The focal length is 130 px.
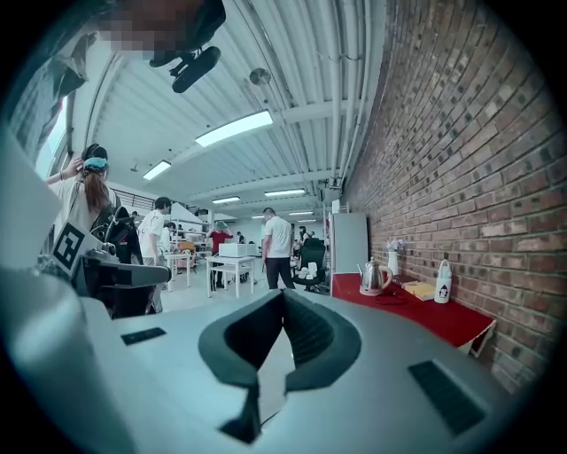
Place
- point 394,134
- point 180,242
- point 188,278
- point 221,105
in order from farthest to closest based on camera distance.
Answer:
point 180,242 → point 188,278 → point 221,105 → point 394,134

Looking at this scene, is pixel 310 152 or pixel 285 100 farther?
pixel 310 152

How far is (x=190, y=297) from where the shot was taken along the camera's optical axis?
6.678 ft

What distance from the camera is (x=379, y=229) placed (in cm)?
144.1

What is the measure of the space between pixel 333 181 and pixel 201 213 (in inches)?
182.63

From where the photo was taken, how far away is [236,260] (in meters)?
2.128

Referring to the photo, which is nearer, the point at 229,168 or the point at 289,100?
the point at 289,100

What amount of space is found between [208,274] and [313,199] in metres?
3.671

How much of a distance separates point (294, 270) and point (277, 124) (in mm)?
2385

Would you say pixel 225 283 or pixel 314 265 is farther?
pixel 225 283

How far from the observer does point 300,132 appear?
2.027 meters

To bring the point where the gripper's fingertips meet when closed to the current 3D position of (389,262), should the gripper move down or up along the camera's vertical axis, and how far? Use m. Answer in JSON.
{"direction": "down", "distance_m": 0.265}

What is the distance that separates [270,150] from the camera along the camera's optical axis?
248.5 cm

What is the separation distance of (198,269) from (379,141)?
556.4cm

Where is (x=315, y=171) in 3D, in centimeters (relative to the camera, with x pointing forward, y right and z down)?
(327.9, 84.4, -138.8)

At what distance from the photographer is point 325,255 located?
2.458 meters

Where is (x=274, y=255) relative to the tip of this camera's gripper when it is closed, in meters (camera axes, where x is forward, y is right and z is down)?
(1.754, -0.117, 0.373)

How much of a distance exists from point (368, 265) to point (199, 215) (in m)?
5.426

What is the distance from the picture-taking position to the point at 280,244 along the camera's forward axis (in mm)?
1861

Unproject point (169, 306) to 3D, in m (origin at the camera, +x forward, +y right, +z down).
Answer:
(1.568, -1.798, 1.283)

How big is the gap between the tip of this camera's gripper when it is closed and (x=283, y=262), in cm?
185.0

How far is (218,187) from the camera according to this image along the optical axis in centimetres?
410.3

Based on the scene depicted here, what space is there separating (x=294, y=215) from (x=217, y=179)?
2.733m

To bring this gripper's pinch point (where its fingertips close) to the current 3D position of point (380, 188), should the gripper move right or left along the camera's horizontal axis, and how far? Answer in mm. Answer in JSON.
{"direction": "right", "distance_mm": 1137}

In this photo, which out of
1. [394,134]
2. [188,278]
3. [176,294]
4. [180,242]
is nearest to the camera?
[394,134]

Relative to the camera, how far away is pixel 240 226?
15.599 ft

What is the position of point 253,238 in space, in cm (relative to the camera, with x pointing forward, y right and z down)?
(455.7, -100.4, 46.3)
